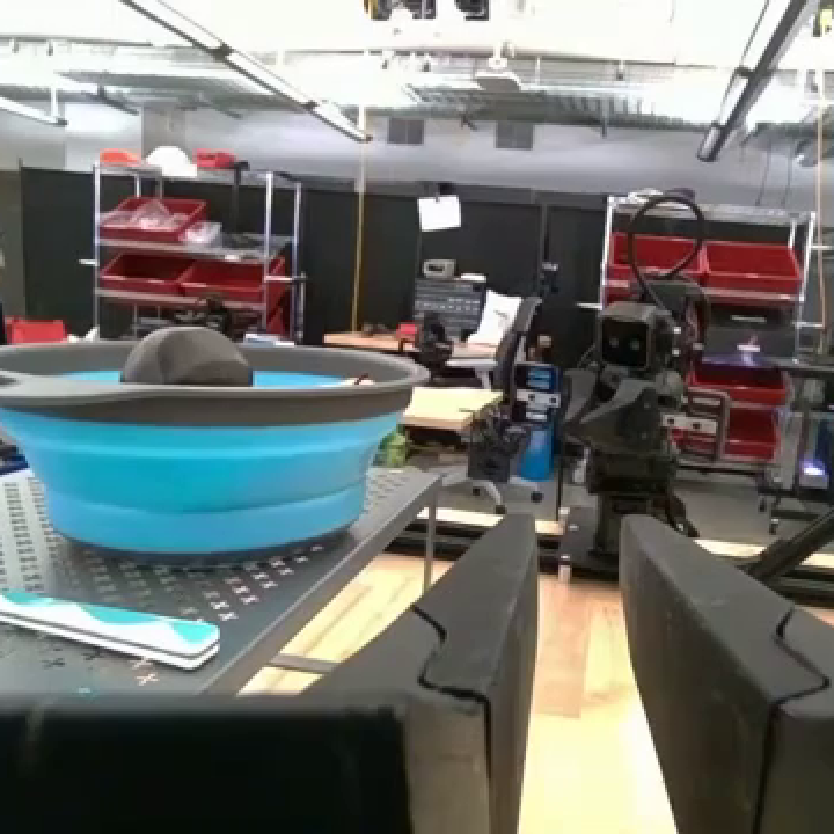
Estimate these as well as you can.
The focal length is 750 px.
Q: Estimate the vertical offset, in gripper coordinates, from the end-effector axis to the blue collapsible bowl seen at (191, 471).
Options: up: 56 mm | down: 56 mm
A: down: 56 mm
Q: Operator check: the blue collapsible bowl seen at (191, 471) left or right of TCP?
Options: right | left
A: left
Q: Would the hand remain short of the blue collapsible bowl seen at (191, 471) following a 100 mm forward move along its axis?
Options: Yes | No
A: Yes
